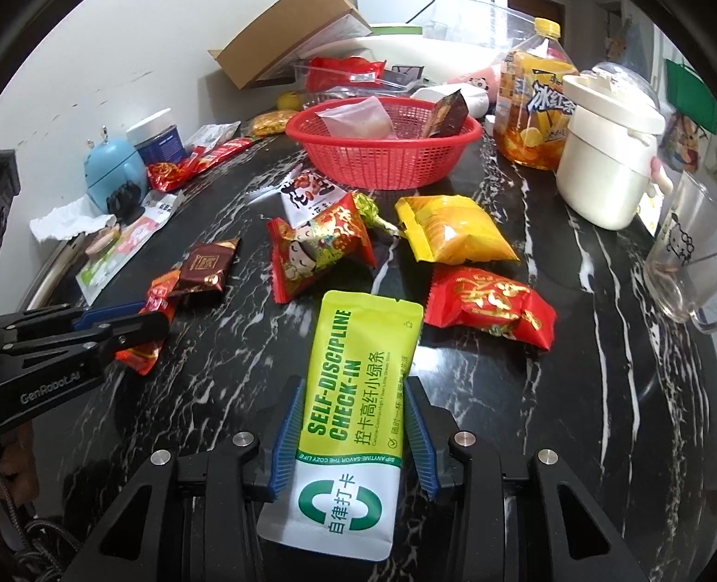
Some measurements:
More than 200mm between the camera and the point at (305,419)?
no
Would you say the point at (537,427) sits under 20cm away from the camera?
yes
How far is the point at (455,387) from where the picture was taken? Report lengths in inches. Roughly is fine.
That's 5in.
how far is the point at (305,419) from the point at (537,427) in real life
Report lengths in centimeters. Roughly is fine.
Straight line: 11cm.
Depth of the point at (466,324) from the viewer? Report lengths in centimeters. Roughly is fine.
About 14cm from the camera.
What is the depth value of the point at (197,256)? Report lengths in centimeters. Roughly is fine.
Looks like 19cm.
